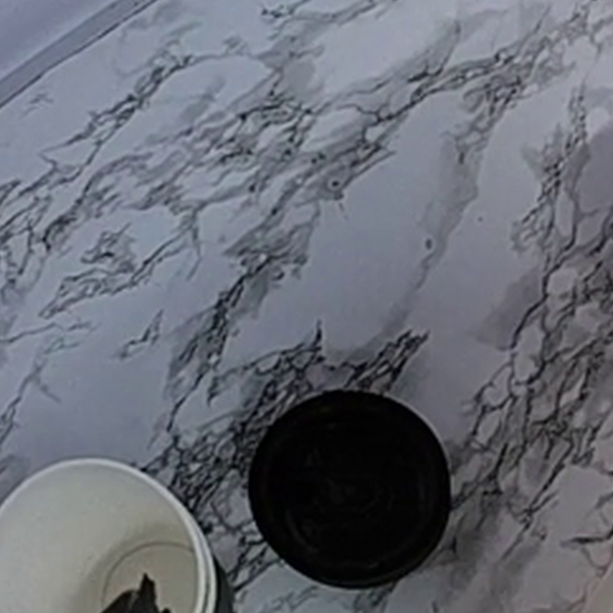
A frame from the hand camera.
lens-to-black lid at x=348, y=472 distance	0.383 m
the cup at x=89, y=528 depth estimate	0.326 m
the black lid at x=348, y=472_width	0.090 m
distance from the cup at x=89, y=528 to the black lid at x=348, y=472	0.122 m
